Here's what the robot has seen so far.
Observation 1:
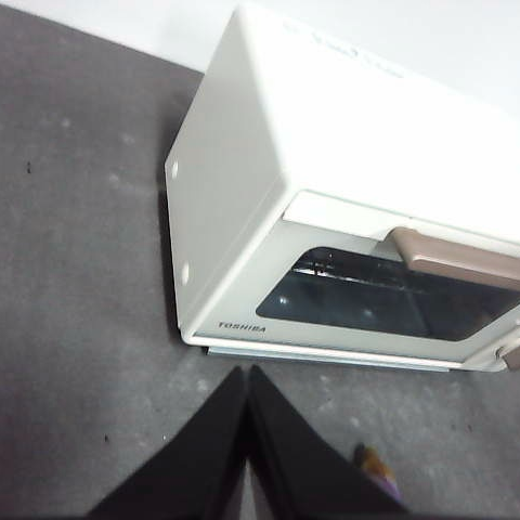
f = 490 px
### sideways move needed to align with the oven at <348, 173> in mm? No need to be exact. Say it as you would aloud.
right by fifty-six millimetres

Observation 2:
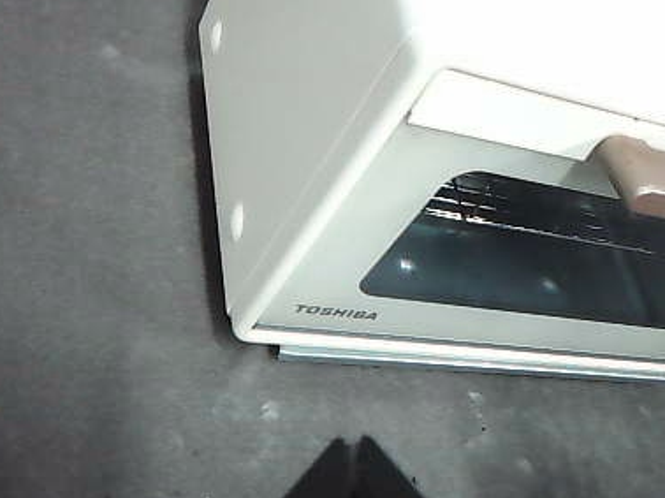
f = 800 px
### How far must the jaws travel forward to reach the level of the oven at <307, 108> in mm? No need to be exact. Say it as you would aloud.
two hundred two millimetres

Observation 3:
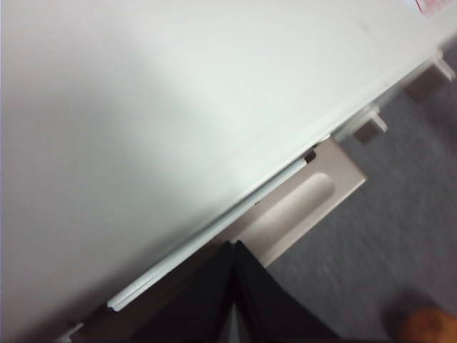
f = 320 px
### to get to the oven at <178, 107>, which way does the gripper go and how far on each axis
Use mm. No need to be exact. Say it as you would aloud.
left by twenty-two millimetres, up by fifty-one millimetres, forward by nineteen millimetres

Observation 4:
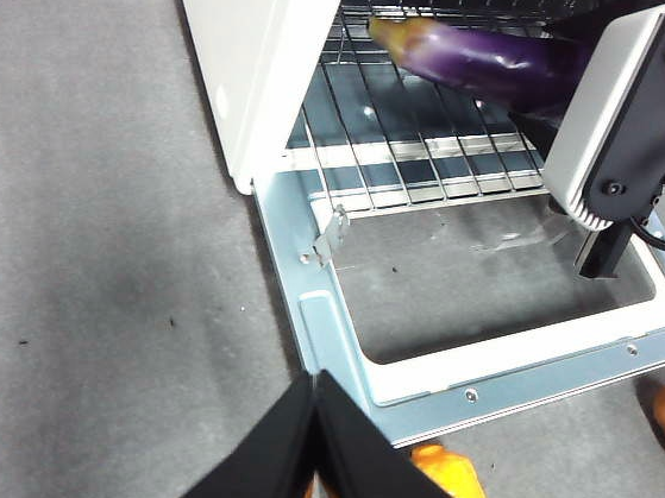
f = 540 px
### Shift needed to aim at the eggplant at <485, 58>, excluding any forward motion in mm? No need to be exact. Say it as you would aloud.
right by eighty-two millimetres, up by sixty-eight millimetres

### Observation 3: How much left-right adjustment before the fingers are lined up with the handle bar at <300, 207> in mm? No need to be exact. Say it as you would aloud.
right by twenty-six millimetres

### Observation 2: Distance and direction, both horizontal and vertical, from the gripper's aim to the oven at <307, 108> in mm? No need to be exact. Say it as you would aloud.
left by nineteen millimetres, up by twenty-one millimetres

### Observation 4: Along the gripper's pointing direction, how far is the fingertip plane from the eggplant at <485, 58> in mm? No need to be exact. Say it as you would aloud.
one hundred seventy-eight millimetres

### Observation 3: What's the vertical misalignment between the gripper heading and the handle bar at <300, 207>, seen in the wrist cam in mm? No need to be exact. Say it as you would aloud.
up by ten millimetres

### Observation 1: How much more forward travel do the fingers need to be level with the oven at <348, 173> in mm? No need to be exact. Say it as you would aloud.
one hundred seventy-four millimetres

